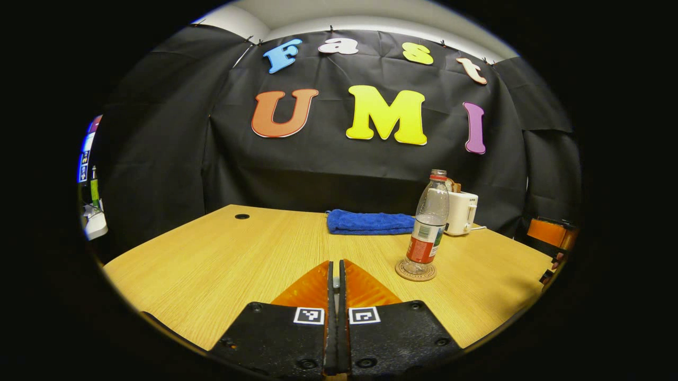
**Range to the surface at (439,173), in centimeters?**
approximately 25.2 centimeters

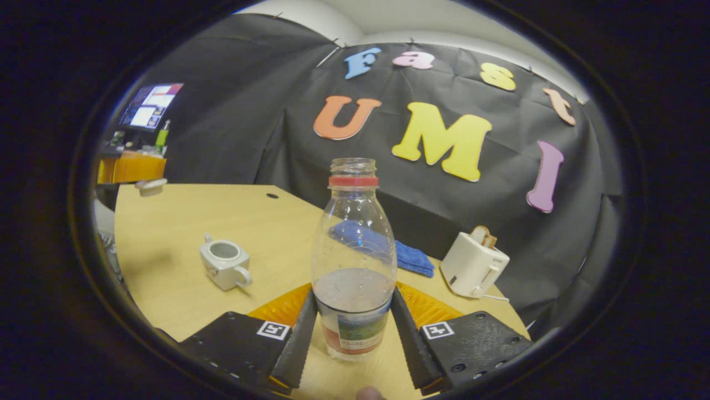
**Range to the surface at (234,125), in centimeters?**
approximately 73.3 centimeters

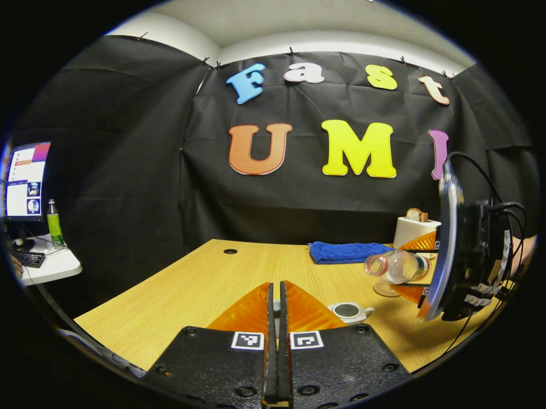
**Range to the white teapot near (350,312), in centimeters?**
approximately 21.4 centimeters

